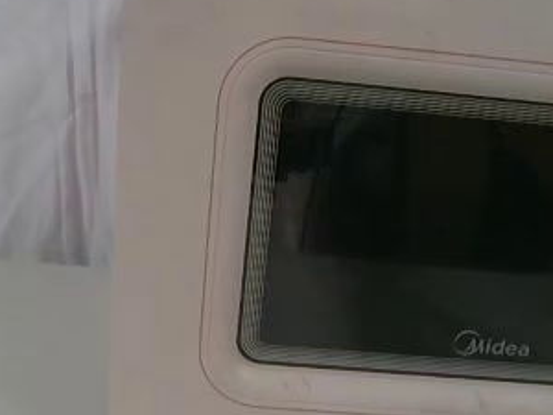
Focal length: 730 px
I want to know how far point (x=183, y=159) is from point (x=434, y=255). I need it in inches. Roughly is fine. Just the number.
4
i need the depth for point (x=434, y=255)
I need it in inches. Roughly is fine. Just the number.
12
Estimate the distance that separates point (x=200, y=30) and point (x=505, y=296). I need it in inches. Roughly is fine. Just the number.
7
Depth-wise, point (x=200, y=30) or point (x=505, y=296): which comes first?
point (x=200, y=30)
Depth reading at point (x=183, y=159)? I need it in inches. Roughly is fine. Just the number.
11
